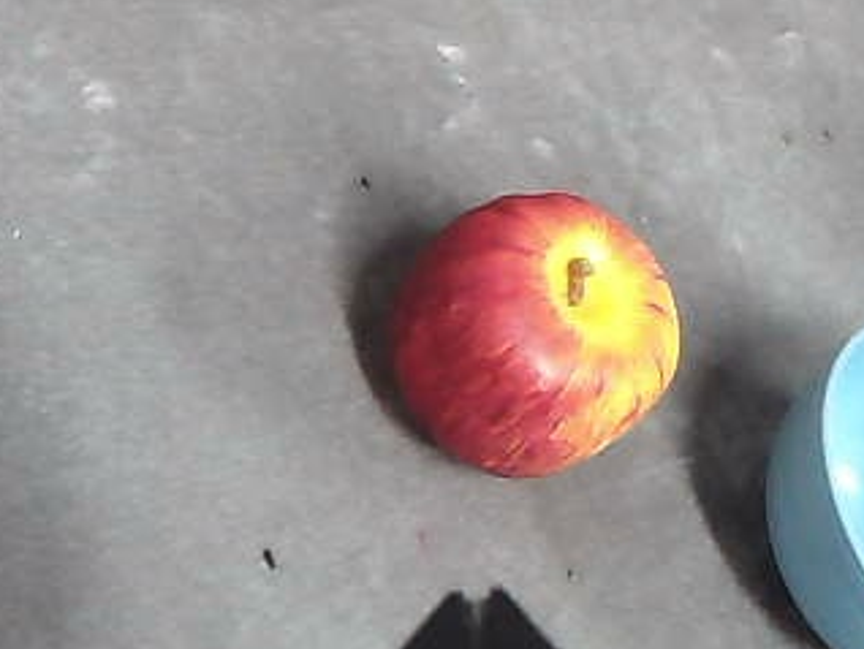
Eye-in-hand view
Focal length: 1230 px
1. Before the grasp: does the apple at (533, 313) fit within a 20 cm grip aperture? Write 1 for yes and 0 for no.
1
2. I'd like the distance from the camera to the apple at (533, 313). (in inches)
12.0
